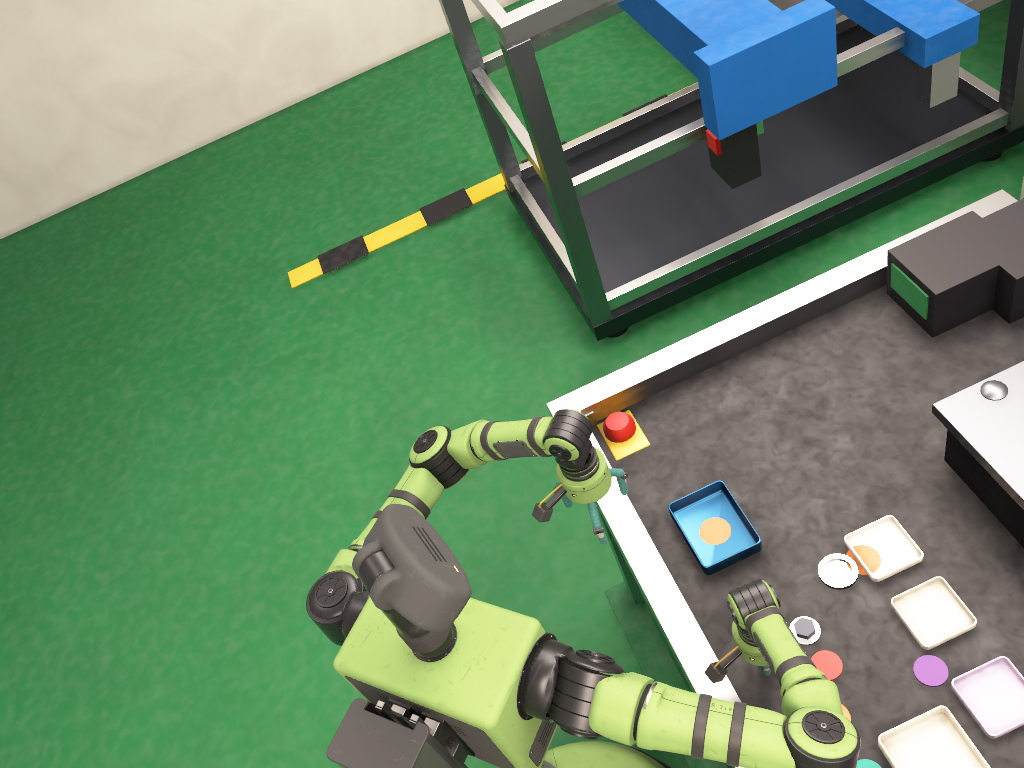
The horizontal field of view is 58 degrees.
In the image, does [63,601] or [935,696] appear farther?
[63,601]

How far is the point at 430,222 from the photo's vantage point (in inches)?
158.45

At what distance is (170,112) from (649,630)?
385.1cm

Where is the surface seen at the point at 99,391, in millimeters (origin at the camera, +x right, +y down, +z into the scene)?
(-1765, 32, 3949)

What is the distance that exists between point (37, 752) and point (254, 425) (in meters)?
1.29

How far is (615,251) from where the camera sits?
3.40 metres

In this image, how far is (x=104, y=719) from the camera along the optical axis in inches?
113.52

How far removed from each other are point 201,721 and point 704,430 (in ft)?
6.01

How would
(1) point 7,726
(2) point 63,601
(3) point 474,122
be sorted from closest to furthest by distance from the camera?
(1) point 7,726, (2) point 63,601, (3) point 474,122

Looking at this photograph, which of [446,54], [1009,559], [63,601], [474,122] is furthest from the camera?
[446,54]

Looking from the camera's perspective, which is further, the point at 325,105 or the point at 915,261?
the point at 325,105

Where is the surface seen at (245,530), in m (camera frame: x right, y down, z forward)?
(-0.928, 0.510, 3.215)

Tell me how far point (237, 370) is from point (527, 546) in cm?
159.6

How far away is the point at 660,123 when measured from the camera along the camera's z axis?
3815 millimetres

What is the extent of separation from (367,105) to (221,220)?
0.99 metres

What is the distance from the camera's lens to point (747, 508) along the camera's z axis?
5.868 feet

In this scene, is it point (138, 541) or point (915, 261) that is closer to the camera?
point (915, 261)

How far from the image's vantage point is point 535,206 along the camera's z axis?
3.58 metres

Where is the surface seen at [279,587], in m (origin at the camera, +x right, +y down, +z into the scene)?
(-0.760, 0.665, 3.017)

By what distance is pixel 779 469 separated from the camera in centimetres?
182.3

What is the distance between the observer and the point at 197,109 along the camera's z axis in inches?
194.42

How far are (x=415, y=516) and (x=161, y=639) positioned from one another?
216.6 cm

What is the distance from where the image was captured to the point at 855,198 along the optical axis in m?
3.22
